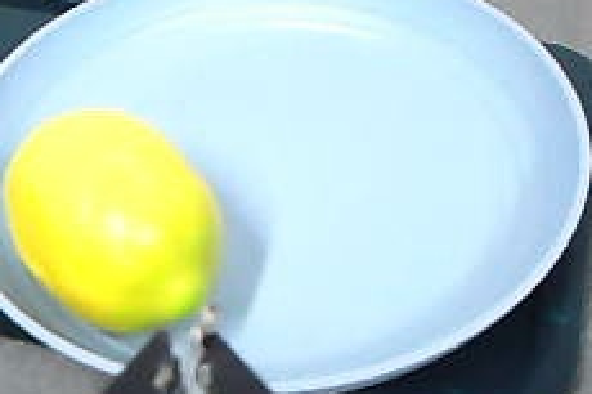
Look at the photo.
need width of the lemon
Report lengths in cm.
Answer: My estimate is 7.0 cm.
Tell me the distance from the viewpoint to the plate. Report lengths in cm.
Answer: Around 38.7 cm.
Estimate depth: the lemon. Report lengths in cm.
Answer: Somewhere near 30.6 cm.
